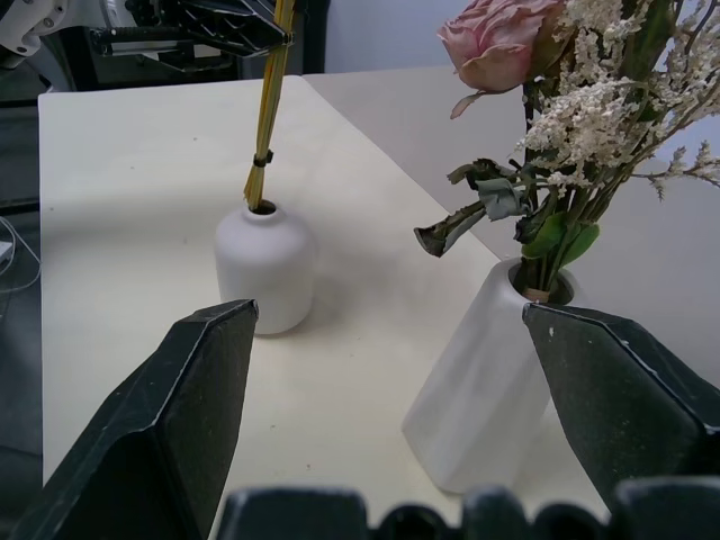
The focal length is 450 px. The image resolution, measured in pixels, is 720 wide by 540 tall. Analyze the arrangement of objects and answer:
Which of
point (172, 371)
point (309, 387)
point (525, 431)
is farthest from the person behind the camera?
point (309, 387)

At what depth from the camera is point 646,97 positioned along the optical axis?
0.132 m

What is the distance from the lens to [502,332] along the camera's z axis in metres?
0.200

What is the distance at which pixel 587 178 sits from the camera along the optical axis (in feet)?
0.531

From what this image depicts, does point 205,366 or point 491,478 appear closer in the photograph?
point 205,366

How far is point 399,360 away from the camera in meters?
0.336

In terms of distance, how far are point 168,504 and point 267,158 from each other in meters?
0.230

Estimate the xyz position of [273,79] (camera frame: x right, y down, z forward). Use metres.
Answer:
(-0.043, -0.103, 0.238)

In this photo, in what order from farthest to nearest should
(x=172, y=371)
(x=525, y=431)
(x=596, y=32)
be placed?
1. (x=525, y=431)
2. (x=596, y=32)
3. (x=172, y=371)

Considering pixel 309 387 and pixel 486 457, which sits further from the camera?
pixel 309 387

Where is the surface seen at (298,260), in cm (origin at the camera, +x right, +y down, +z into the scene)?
(-3.8, -0.6, 30.3)

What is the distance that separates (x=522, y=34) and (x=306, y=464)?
24.6 centimetres

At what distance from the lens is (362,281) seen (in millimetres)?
395

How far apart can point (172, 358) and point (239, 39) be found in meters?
0.215

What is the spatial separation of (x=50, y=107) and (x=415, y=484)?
65.5 centimetres

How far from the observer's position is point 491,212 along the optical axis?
0.169m

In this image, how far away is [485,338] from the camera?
0.207 meters

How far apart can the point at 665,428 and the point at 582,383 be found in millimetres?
19

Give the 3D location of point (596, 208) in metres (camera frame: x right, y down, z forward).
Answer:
(0.099, -0.025, 0.180)

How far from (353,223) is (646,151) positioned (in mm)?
324

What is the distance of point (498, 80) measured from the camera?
0.523ft

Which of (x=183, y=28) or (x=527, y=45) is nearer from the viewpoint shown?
(x=527, y=45)

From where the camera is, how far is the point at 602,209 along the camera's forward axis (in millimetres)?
182
